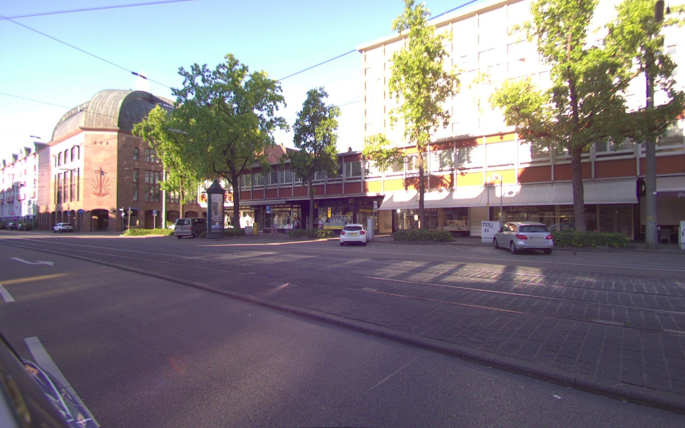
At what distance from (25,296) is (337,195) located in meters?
29.5

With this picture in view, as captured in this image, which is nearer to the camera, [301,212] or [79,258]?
[79,258]

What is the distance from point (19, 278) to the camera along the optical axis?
9.33m

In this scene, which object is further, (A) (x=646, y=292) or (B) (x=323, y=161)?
(B) (x=323, y=161)

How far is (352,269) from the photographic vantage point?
1014 cm

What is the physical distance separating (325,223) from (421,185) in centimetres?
1528

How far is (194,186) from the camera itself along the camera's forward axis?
173ft

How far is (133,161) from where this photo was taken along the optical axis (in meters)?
59.9

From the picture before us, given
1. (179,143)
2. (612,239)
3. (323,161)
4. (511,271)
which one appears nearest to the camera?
(511,271)

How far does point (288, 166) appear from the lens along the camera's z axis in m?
39.6

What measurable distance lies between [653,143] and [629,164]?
13.3 ft

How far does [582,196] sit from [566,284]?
49.9 ft

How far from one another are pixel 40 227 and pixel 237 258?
82.8 m

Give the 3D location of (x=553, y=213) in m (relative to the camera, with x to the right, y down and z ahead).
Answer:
(18.48, 0.05, 30.48)

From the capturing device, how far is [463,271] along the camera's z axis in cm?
963

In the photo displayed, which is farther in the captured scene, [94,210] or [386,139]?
[94,210]

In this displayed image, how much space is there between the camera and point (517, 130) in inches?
917

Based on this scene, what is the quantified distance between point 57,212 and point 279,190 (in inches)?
2022

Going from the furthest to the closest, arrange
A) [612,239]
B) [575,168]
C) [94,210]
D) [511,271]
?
[94,210], [575,168], [612,239], [511,271]

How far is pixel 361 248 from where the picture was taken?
73.2ft

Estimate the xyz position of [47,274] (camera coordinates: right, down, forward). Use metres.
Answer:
(-8.22, 1.69, 10.09)

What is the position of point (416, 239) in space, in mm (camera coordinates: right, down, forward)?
(5392, 1787, 24358)

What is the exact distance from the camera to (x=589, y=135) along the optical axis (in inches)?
678
